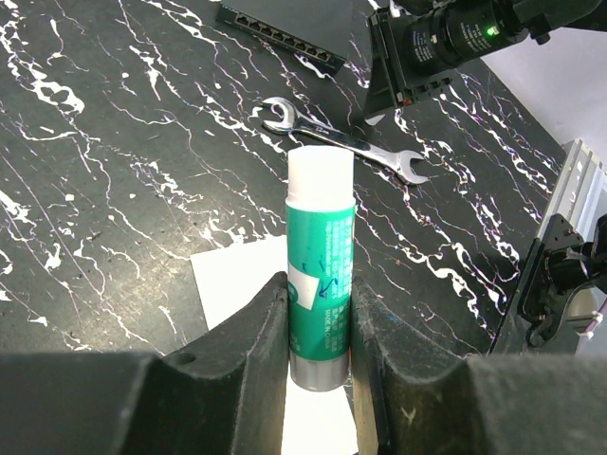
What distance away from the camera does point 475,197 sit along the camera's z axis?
1.840 feet

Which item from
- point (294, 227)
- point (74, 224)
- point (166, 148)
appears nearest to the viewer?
point (294, 227)

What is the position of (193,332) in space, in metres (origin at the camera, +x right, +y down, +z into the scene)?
(-0.096, 0.092, 0.363)

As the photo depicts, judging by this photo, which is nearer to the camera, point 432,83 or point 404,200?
point 432,83

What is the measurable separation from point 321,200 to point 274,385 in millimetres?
46

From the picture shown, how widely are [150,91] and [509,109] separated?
1.818 ft

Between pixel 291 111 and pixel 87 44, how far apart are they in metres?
0.209

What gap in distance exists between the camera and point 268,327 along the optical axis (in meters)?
0.093

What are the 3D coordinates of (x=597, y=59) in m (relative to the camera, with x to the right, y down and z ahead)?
(0.453, -0.260, 0.603)

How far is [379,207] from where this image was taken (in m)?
0.487

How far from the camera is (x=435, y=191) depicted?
533 mm

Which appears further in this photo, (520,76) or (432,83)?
(520,76)

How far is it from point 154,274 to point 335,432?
222 millimetres

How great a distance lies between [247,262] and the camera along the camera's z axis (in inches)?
15.74

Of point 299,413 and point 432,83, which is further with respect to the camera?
point 432,83

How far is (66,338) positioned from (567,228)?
66.8 centimetres

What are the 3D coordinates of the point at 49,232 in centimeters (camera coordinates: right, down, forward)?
(-20.6, 0.4, 34.2)

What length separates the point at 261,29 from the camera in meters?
0.479

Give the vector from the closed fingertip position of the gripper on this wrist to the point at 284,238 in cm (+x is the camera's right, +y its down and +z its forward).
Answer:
(-2.5, -0.8, 27.3)

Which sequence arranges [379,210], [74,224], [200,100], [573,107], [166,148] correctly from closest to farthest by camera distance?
[74,224] → [166,148] → [200,100] → [379,210] → [573,107]

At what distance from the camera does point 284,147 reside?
45.8cm

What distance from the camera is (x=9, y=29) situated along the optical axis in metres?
0.379

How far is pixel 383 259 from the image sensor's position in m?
0.467

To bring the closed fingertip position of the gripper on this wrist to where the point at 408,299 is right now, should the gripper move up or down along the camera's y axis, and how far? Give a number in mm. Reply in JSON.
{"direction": "down", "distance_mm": 63}

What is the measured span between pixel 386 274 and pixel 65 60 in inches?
15.15

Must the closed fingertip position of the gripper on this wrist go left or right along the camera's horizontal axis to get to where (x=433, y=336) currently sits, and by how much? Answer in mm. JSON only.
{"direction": "right", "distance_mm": 145}

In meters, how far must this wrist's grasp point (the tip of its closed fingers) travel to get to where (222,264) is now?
0.254
